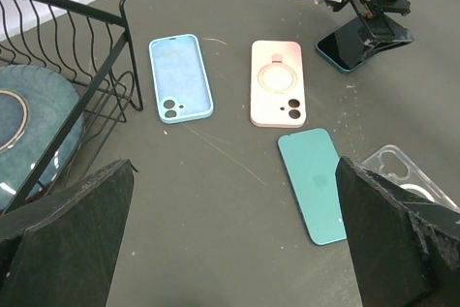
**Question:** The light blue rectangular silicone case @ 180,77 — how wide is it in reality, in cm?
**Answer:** 7.6 centimeters.

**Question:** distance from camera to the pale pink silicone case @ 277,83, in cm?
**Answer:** 54.5 centimeters.

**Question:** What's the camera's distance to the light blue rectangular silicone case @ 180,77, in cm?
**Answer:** 55.8 centimeters.

